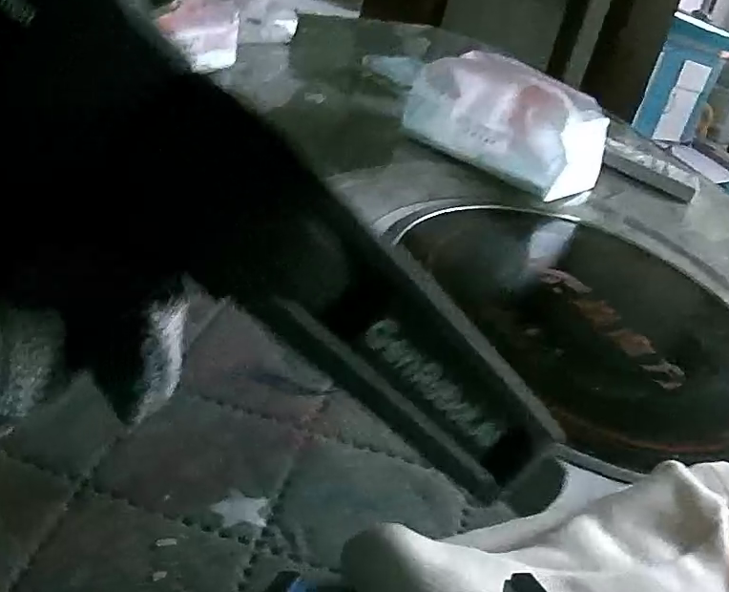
**Who's farther from the camera here, pixel (239,338) or pixel (715,514)?**
Pixel (239,338) is deeper.

**For pixel (597,40) and pixel (513,158), which is farther from the camera?**
Pixel (597,40) is further.

**Compute the depth of pixel (476,587) in camera coordinates. A rough figure will do.**
I'd say 15 centimetres.

